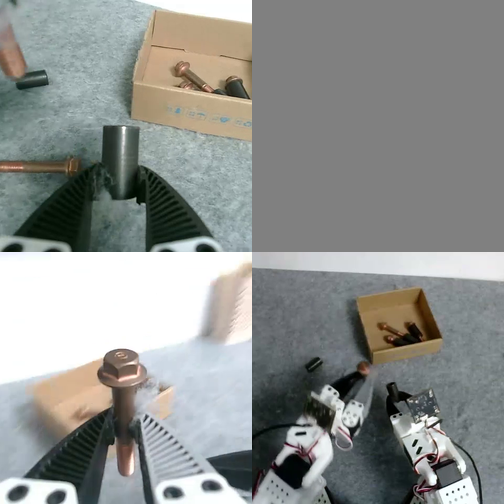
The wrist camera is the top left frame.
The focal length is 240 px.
In the real scene, the box at (209,112) and the spot at pixel (222,111) are separated by 1 cm, point to point.
Behind the dark sleeve at (121,160), at a greater camera distance, sits the loose sleeve at (32,80), by 15 cm.
As the crow flies, the dark sleeve at (121,160) to the loose sleeve at (32,80) is 19 cm.
